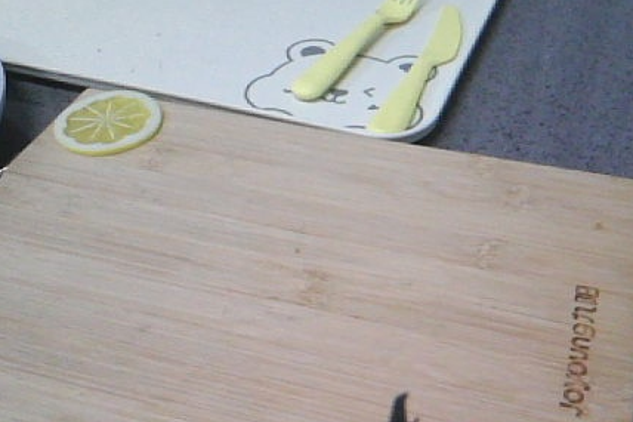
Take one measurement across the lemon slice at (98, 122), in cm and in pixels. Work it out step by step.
Actual size ≈ 5.9 cm
Edge pixels: (55, 122), (161, 122)
Size in the image = 161 − 55 = 106 px
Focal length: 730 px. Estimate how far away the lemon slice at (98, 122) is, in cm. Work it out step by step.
Depth = focal length × actual size / size in the image = 730 × 5.9 / 106 = 40.6 cm
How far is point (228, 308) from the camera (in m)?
0.322
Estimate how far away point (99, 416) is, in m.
0.284
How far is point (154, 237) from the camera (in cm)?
35.3
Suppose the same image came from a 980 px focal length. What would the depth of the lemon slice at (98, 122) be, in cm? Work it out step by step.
Depth = focal length × actual size / size in the image = 980 × 5.9 / 106 = 54.5 cm
